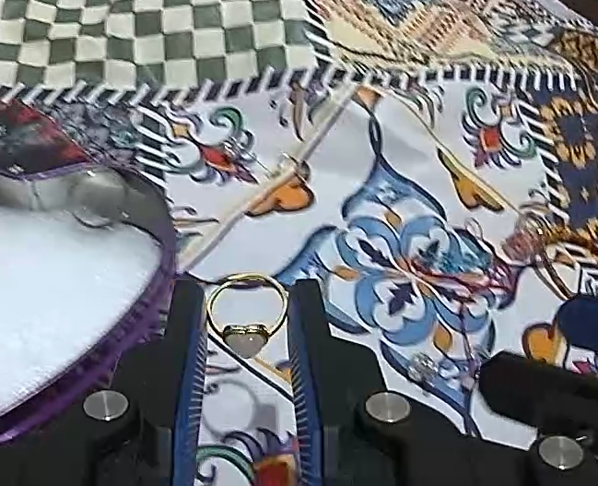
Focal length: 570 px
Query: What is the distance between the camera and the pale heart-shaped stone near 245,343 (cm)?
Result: 19.1 centimetres
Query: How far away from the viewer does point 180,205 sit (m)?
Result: 0.224 metres
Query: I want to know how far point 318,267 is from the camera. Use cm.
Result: 21.4 centimetres
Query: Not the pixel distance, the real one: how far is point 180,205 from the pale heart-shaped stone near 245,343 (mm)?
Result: 66 millimetres
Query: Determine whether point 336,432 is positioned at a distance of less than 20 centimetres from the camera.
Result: yes
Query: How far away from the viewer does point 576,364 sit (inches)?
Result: 8.3 inches
